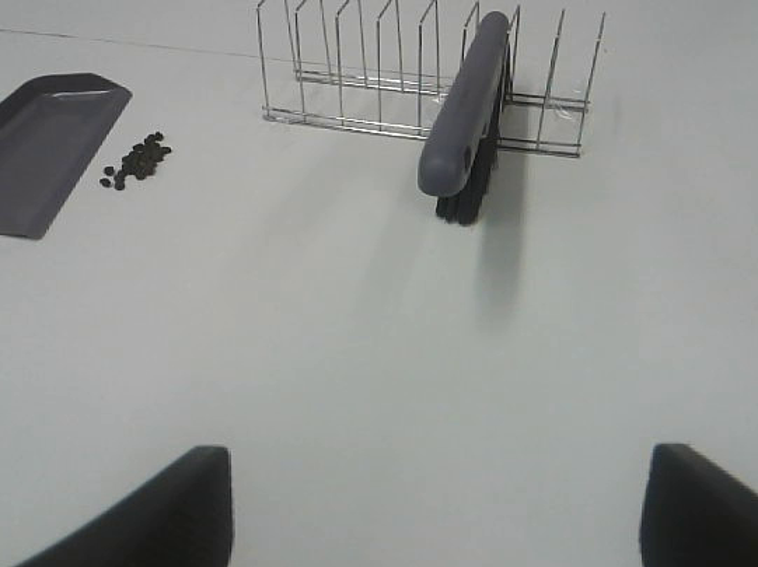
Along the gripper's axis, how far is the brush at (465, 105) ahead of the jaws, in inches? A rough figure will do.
around 15 inches

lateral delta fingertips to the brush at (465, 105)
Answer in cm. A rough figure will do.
3 centimeters right

